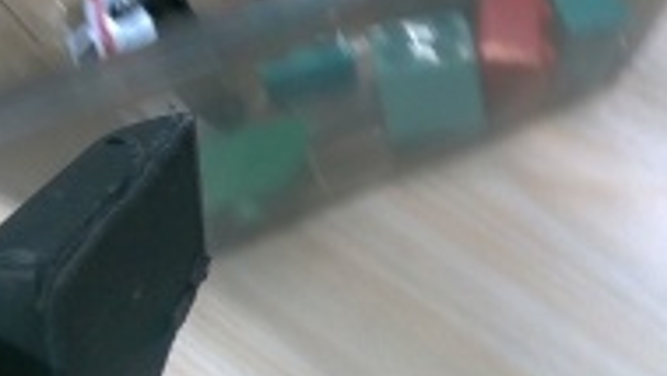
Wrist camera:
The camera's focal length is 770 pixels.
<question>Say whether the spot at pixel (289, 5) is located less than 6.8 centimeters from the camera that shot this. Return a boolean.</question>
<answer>false</answer>
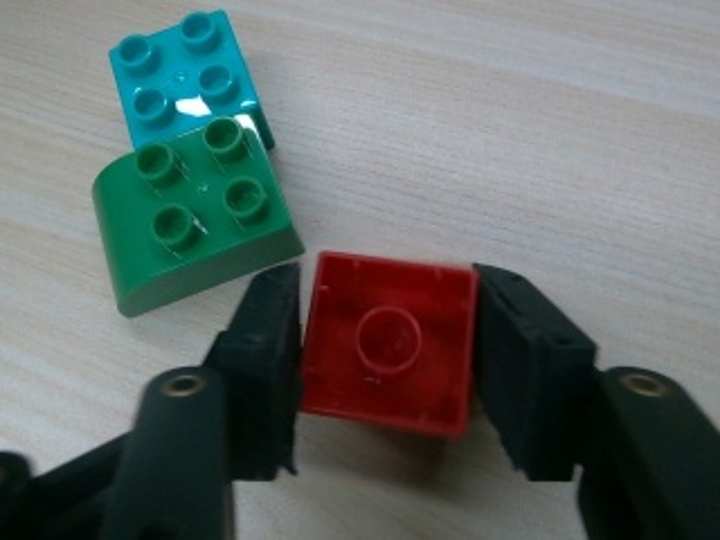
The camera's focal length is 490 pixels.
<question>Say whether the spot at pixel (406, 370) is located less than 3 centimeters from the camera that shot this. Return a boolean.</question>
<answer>false</answer>
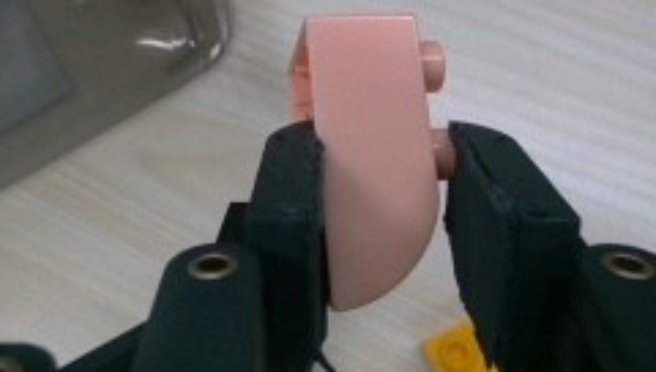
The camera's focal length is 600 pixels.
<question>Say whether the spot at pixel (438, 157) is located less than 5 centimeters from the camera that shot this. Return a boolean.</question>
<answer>false</answer>
